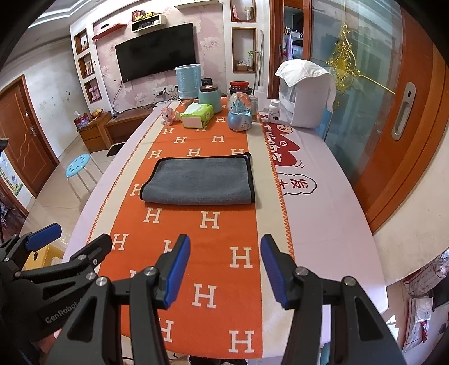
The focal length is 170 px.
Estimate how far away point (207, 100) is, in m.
0.72
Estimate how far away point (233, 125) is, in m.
0.64
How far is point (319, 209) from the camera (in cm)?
40.1
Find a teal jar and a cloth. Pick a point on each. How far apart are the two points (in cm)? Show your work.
Teal jar: pixel (209, 93), depth ≈ 69.3 cm
Cloth: pixel (222, 180), depth ≈ 45.9 cm
Difference across the image ≈ 43.1 cm
Depth difference = 69.3 − 45.9 = 23.4 cm
Total distance = √(difference across the image² + depth difference²) = √(43.1² + 23.4²) = 49.0 cm
